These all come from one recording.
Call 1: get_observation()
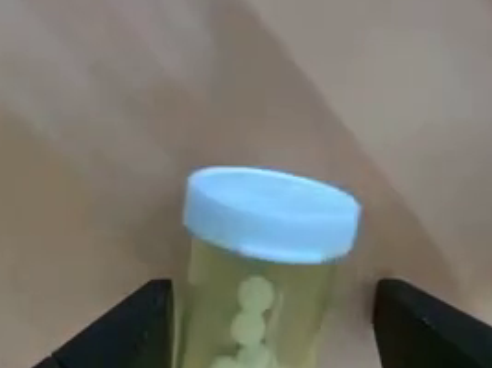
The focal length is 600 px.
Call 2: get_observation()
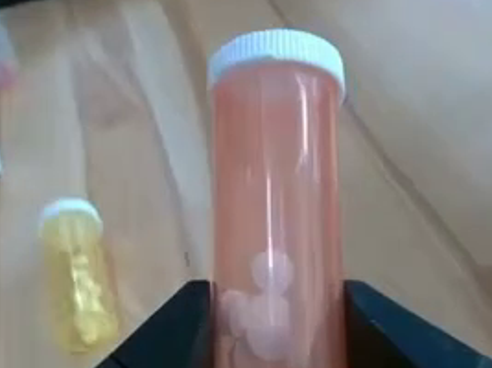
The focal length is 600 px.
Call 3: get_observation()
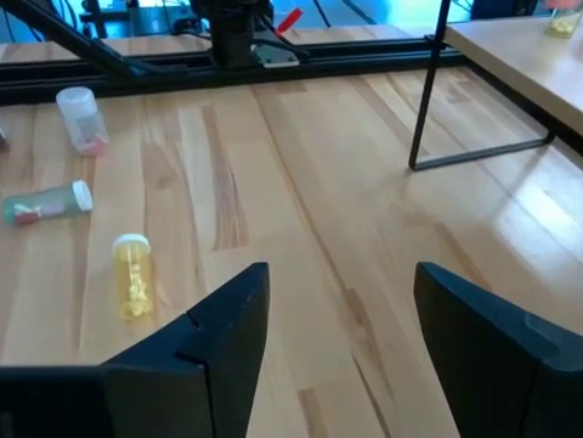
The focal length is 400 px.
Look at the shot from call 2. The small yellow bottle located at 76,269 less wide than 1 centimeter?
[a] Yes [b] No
b
